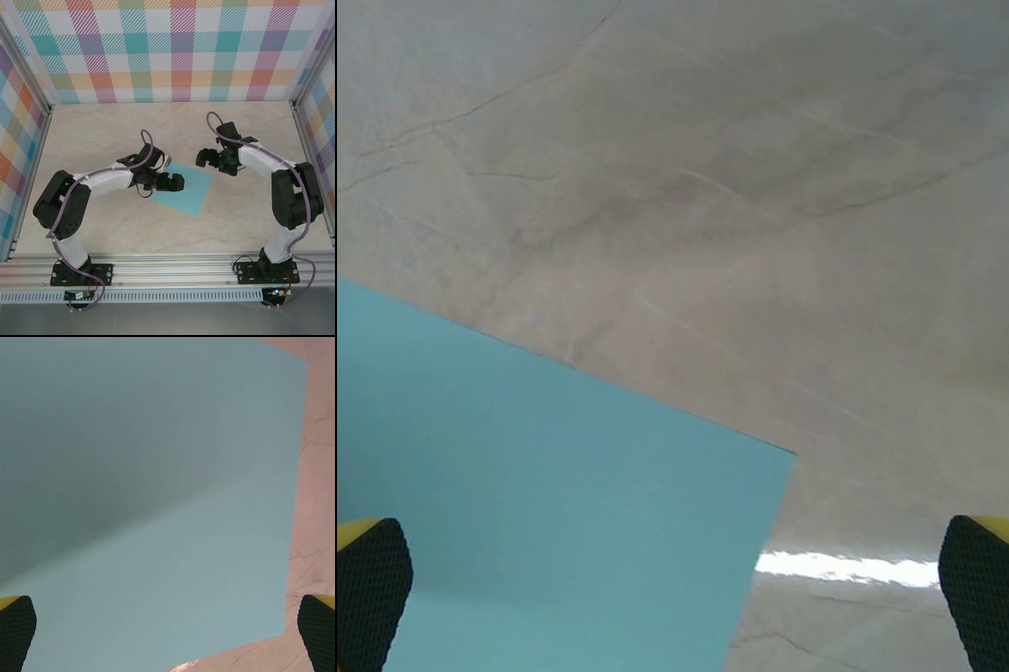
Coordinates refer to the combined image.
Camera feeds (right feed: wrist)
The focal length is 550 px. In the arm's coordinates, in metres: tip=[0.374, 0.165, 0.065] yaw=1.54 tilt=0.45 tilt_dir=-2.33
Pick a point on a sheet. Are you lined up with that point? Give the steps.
Sheet: pixel (504, 490)
Spot straight below the gripper: (741, 443)
Error right in the picture ≈ -0.075 m
Error up in the picture ≈ -0.025 m
Picture right, in the arm's axes = (cos(yaw), sin(yaw)) = (cos(1.54), sin(1.54)) = (0.031, 1.000)
Picture up, in the arm's axes = (-sin(yaw), cos(yaw)) = (-1.000, 0.031)
Move = error right * picture right + error up * picture up = -0.075 * (0.031, 1.000) + (-0.025) * (-1.000, 0.031) = (0.023, -0.076) m
New position = tip + move = (0.374, 0.165) + (0.023, -0.076) = (0.397, 0.089) m
Length of the move = sqrt(0.023^2 + (-0.076)^2) = 0.079 m
Lined up (within 0.02 m)? 0.079 >= 0.02, so no
